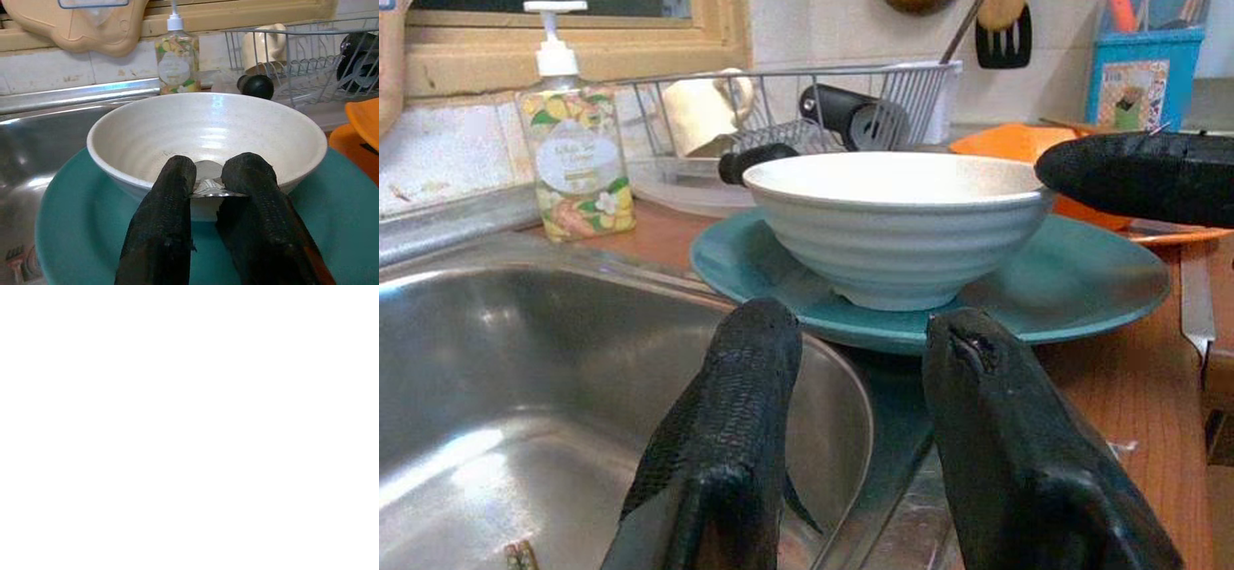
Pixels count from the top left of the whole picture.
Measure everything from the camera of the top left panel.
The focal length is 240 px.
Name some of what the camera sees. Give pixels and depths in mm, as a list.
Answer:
- spoon (215, 187): 94 mm

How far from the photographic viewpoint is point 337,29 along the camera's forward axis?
0.578 meters

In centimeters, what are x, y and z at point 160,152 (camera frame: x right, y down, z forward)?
(-2.7, 1.1, 23.0)

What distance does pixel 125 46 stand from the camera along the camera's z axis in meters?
0.510

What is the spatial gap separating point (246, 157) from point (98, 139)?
11.7 cm

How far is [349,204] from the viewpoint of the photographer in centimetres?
15.6

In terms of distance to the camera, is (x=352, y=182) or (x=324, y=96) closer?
(x=352, y=182)

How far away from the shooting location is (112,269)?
0.133 m

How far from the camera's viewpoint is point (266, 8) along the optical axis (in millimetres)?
547

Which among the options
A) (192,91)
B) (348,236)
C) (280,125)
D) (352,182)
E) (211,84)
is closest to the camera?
(348,236)

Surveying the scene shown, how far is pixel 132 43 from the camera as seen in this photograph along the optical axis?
0.515m

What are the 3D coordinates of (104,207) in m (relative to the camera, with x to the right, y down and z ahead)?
(-0.065, 0.051, 0.182)

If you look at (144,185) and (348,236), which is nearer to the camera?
(144,185)

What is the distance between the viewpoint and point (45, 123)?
0.476 meters

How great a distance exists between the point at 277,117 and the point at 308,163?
73 mm

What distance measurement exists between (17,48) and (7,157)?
0.232 m

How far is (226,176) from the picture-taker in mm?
94

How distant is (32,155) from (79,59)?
228 millimetres
